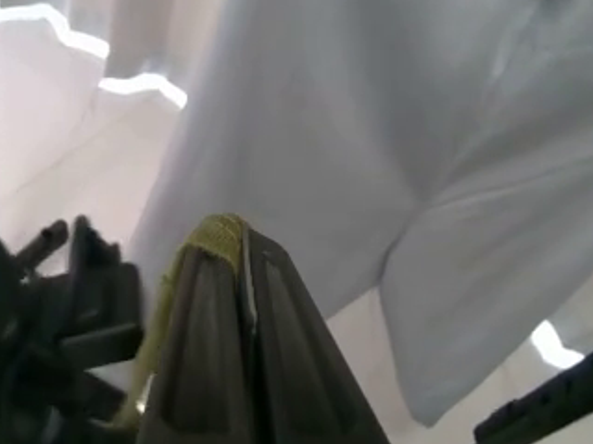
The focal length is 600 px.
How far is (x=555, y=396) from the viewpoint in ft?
1.88

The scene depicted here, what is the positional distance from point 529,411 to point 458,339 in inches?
4.37

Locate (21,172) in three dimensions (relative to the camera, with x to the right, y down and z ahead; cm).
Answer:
(-58.3, -10.9, 121.1)

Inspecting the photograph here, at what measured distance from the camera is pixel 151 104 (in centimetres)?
145.9

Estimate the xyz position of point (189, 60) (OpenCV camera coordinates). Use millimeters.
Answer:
(-249, -378, 1406)

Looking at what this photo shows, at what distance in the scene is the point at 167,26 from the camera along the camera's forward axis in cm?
139.1

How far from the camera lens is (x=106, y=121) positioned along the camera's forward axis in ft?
4.53

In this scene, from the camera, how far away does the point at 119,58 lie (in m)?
1.43

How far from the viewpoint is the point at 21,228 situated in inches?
44.36

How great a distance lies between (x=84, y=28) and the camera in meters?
1.50

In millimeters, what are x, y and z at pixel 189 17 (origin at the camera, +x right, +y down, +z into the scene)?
(-239, -457, 1348)

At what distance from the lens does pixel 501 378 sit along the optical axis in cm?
127.3

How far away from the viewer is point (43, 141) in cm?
128.4
